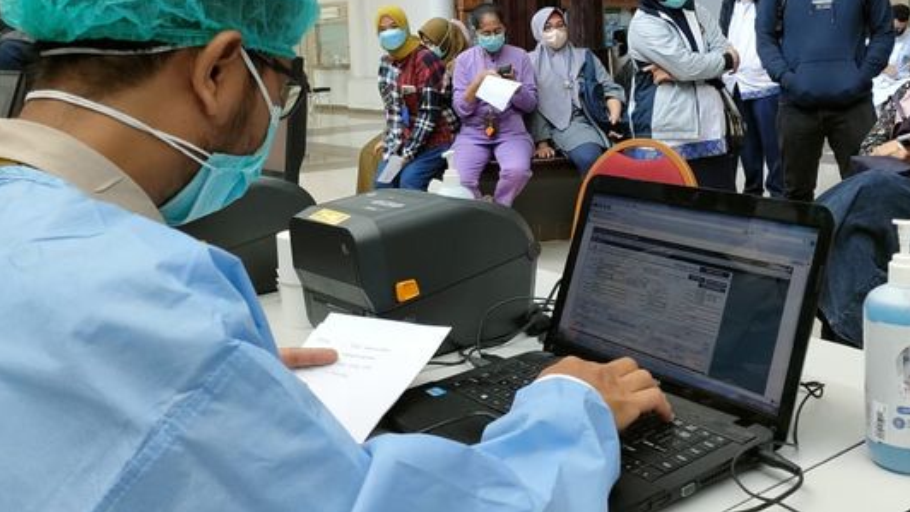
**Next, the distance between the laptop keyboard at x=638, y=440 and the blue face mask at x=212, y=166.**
Roughly 15.4 in.

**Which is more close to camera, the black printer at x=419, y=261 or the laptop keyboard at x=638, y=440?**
The laptop keyboard is closer.

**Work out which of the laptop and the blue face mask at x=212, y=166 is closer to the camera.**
The closer one is the blue face mask.

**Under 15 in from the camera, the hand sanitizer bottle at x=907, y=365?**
No

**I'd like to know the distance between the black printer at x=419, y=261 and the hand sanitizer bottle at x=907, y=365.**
Estimated: 20.3 in.

